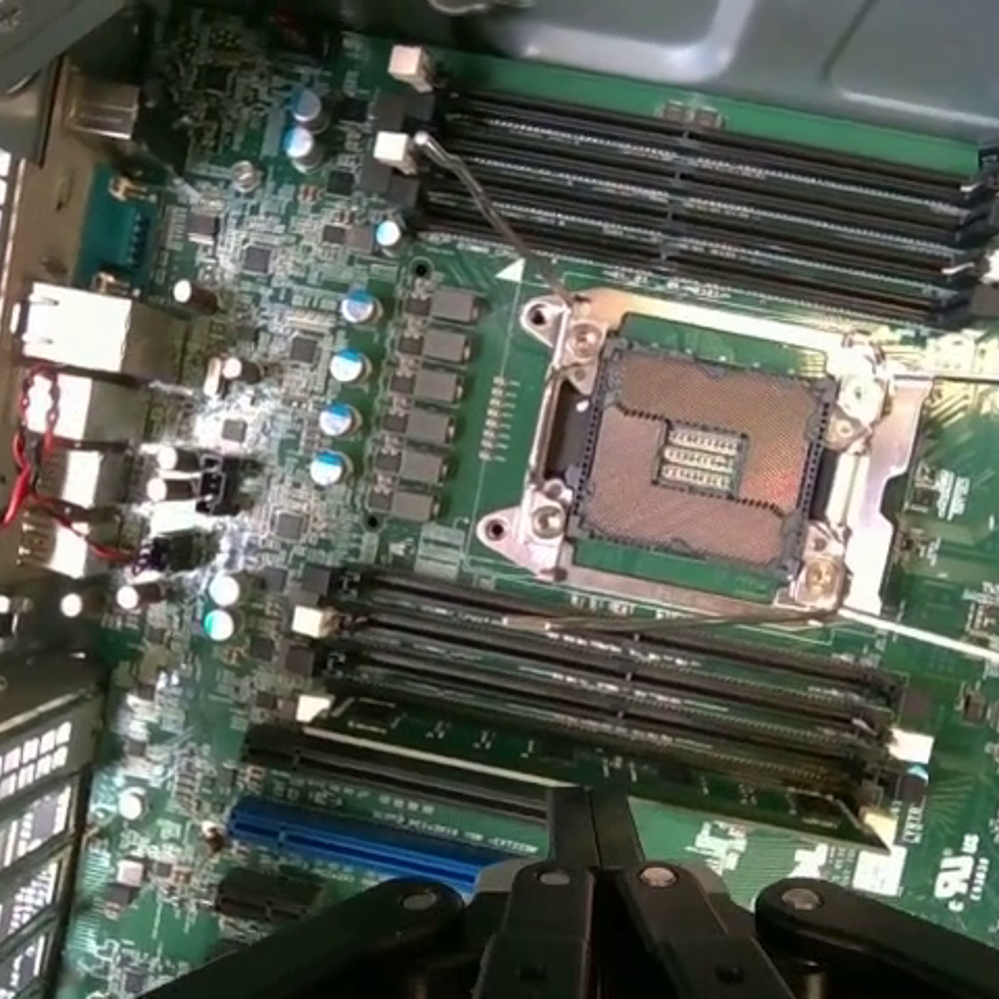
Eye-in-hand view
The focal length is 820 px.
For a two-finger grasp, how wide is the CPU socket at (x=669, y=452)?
8.7 cm.
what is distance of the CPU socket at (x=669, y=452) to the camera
21.1 cm.
